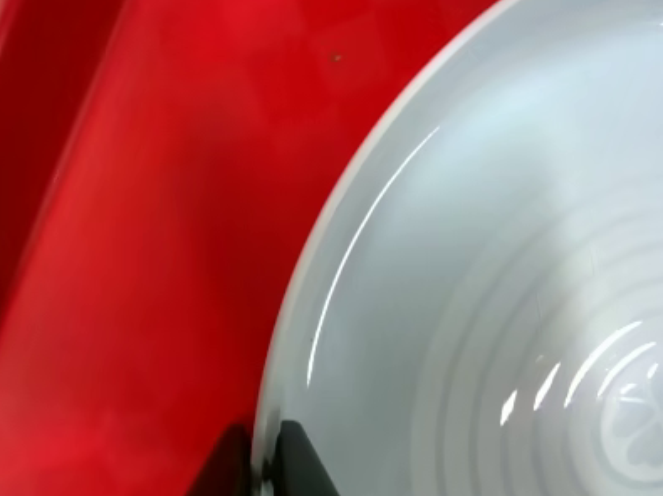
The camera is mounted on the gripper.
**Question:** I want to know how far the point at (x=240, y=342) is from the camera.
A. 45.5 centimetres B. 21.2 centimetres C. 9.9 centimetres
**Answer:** C.

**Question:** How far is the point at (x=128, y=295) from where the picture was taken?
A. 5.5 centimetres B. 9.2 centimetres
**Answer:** B.

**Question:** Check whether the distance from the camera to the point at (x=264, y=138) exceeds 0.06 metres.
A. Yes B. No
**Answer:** A.

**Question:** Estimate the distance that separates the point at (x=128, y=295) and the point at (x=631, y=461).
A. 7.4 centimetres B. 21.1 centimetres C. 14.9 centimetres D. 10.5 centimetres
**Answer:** D.

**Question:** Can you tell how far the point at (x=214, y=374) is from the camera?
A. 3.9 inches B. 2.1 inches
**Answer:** A.

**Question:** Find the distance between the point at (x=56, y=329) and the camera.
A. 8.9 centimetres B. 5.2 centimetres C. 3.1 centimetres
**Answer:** A.

